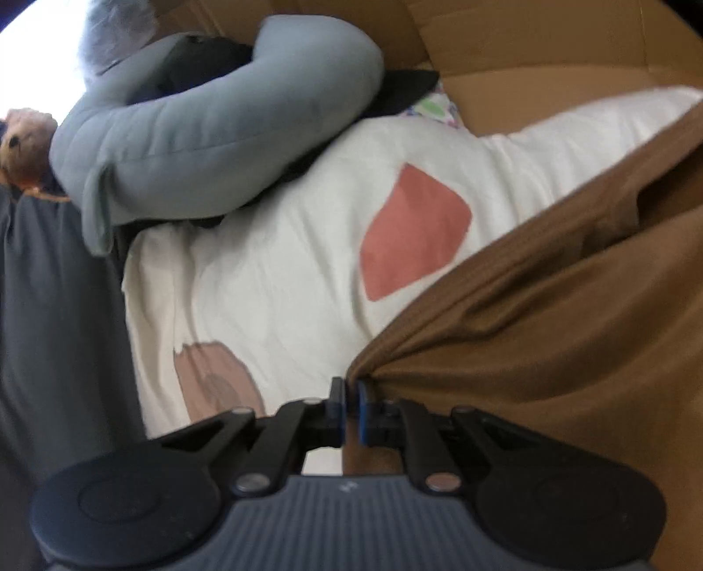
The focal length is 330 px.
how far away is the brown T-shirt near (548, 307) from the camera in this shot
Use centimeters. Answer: ~13.4 cm
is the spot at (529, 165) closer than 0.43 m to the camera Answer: Yes
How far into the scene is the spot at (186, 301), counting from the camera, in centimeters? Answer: ~19.8 cm
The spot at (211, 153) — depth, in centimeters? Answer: ~14.5 cm
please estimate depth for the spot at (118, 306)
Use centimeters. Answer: ~19.1 cm
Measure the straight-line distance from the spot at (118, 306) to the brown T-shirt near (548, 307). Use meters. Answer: ~0.273 m
